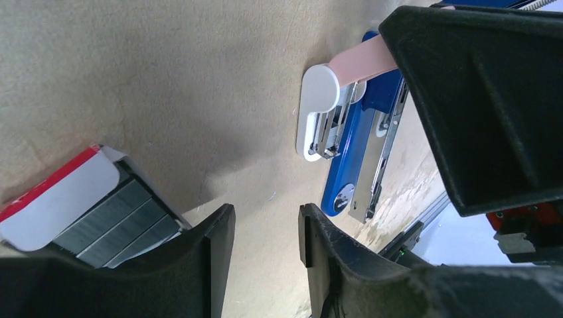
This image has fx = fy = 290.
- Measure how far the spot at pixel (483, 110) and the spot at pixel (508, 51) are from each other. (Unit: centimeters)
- About 2 centimeters apart.
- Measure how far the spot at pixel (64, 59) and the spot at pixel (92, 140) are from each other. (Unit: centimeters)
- About 3 centimeters apart.
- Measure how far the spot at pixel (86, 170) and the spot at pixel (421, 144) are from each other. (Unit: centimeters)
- About 36 centimeters apart.
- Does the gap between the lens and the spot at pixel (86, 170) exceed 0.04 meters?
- Yes.
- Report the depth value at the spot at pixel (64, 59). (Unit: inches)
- 3 inches or so.
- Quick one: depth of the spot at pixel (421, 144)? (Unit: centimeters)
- I'd say 36 centimeters.
